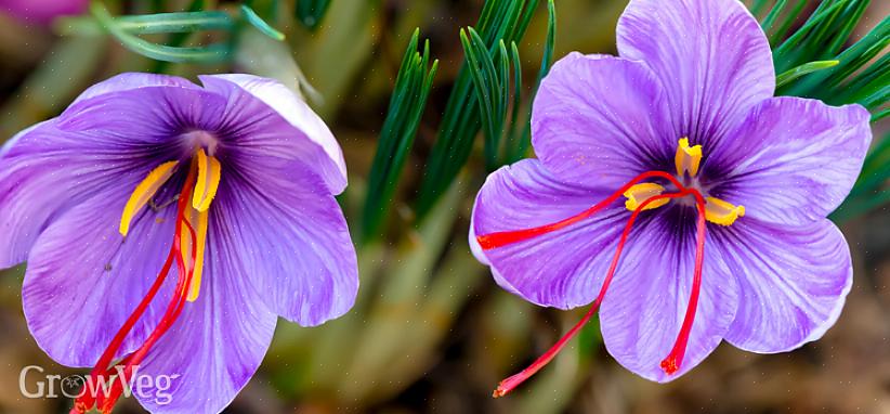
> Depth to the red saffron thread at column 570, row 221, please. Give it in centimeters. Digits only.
19
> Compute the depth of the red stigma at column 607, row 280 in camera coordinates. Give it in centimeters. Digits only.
20
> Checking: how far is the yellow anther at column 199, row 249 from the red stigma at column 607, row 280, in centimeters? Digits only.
7
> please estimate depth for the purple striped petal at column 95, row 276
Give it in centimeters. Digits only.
20
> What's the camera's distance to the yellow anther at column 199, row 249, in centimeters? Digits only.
20
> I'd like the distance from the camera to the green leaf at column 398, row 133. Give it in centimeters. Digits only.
22
